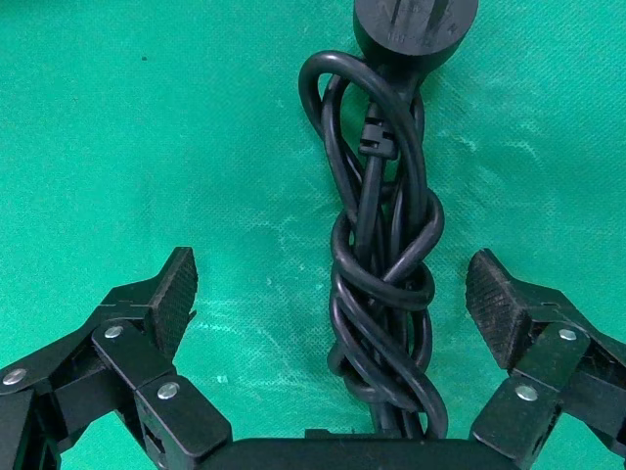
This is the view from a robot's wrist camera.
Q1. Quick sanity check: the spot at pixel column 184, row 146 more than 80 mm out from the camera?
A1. yes

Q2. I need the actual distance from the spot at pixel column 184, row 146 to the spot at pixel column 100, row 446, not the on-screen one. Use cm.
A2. roughly 14.6 cm

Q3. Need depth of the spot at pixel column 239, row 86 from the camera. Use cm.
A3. roughly 15.7 cm

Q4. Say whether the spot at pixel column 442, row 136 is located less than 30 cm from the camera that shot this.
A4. yes

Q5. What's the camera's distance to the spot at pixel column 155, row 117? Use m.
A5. roughly 0.164 m

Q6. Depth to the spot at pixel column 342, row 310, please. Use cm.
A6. roughly 13.9 cm

